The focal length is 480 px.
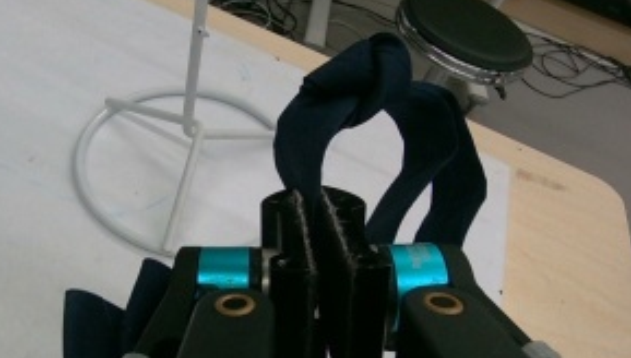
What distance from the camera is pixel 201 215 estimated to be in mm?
257

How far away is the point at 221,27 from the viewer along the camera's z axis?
16.00 inches

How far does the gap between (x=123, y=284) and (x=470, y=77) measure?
97.7 centimetres

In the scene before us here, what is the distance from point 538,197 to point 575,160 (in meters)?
1.452

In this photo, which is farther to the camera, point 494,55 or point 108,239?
point 494,55

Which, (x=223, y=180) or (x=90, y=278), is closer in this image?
(x=90, y=278)

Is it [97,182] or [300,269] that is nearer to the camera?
[300,269]

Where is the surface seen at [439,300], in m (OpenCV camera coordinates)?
(0.018, 0.018, 0.073)

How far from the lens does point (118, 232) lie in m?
0.231

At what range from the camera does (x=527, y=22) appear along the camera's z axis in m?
2.379

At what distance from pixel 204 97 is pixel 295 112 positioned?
223 millimetres

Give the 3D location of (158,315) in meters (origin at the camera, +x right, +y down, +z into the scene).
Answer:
(-0.025, 0.022, 0.072)

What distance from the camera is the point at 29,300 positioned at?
195mm

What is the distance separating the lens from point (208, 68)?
34.8cm

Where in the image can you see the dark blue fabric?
(97, 328)

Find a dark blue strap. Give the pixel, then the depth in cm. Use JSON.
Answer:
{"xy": [422, 132], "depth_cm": 13.4}

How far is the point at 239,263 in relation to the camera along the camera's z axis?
0.084 metres

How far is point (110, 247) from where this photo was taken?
0.225 metres

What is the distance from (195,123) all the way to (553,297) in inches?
9.50
